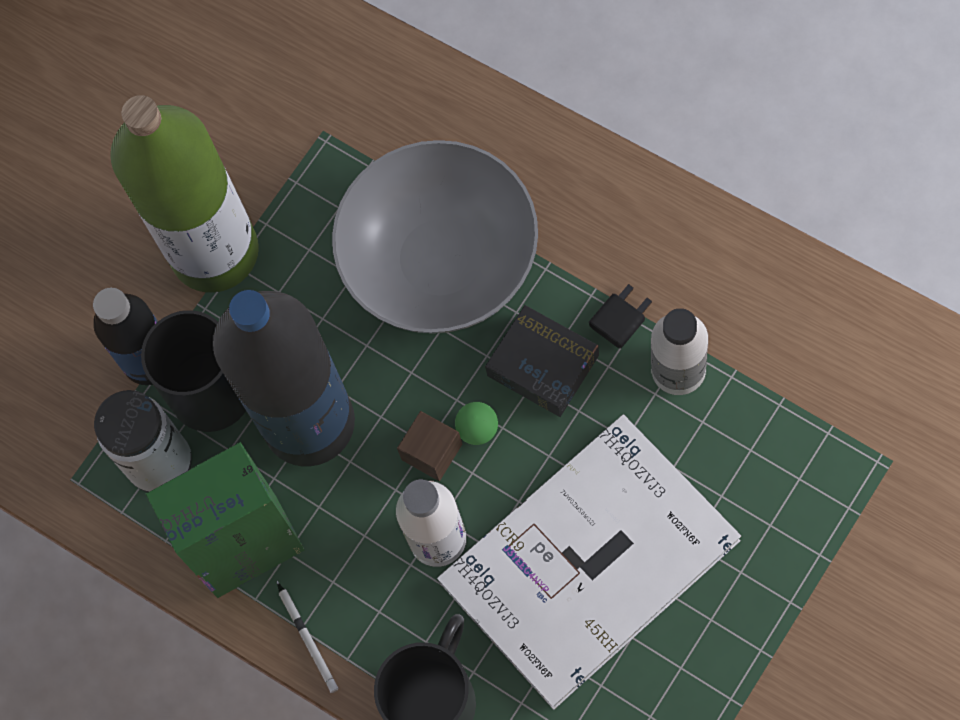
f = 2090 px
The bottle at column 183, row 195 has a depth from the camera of 181 cm.
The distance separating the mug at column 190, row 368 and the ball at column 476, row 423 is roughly 29 cm.
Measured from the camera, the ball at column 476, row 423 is 191 cm away.
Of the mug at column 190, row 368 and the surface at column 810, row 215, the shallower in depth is the mug at column 190, row 368.
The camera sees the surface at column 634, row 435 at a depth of 192 cm.
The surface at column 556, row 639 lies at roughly 186 cm from the camera.
